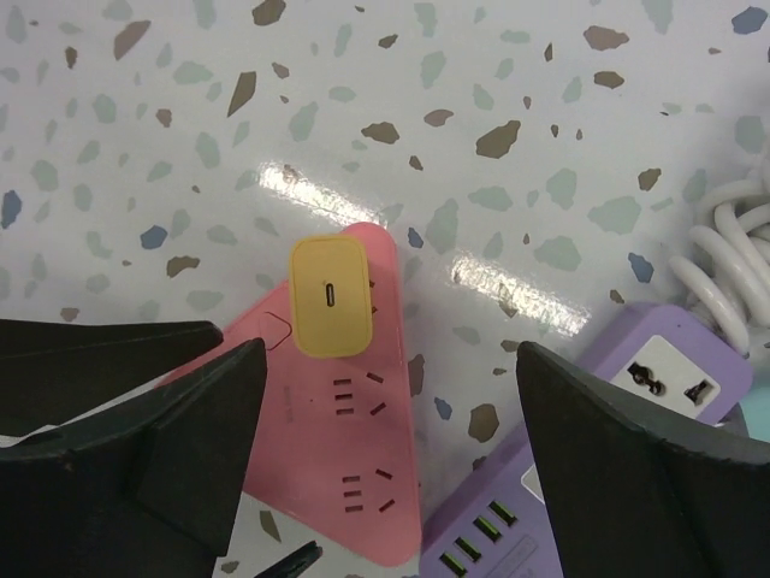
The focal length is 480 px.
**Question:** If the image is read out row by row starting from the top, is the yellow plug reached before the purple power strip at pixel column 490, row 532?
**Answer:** yes

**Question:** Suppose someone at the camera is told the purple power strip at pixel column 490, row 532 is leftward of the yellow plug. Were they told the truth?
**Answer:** no

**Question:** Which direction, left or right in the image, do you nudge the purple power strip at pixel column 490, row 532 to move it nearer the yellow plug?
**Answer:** left

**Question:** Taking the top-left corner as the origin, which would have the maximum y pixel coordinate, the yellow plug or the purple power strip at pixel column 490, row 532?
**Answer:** the purple power strip

